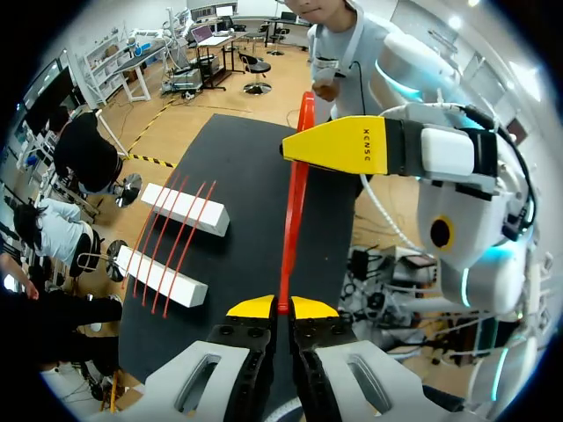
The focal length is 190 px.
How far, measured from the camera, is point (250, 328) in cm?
6.8

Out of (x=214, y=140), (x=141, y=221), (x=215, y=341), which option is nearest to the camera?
(x=215, y=341)

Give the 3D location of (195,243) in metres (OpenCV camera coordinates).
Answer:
(-0.280, 0.082, 0.528)

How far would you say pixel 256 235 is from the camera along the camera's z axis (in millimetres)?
564

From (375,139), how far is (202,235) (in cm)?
56.7

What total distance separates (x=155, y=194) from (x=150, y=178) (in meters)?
1.359

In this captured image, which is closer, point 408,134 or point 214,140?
point 408,134

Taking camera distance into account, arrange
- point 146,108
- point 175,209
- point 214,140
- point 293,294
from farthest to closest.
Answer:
point 146,108, point 214,140, point 293,294, point 175,209

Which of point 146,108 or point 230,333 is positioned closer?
point 230,333

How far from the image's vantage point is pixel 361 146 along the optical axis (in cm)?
7.0

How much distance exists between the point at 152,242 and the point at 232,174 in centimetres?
36.9

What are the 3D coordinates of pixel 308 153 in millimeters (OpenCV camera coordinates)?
(10, -29, 80)

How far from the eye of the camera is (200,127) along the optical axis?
168.8 centimetres

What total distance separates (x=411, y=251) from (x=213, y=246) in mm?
1248

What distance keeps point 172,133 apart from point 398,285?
2.531 metres

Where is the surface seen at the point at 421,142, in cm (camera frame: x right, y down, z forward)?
(6.2, -3.4, 6.3)

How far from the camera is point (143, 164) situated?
1457 millimetres

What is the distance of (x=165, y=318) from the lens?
425mm

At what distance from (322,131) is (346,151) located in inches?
0.55

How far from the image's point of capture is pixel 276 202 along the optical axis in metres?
0.611

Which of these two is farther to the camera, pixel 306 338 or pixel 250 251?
pixel 250 251

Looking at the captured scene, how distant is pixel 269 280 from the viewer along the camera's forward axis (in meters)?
0.519

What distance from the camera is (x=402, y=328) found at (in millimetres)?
888
